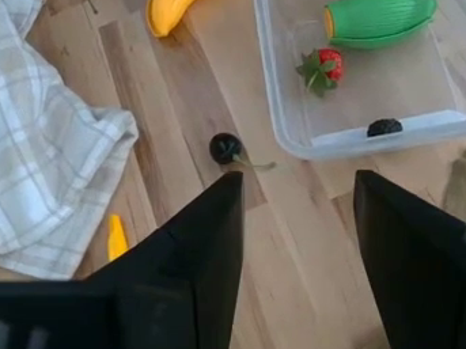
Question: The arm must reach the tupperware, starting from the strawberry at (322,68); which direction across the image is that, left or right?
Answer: right

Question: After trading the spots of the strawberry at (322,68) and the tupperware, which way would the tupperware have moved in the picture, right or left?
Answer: left

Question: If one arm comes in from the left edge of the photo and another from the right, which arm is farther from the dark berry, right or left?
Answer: left

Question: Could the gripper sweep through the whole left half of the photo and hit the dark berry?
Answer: no

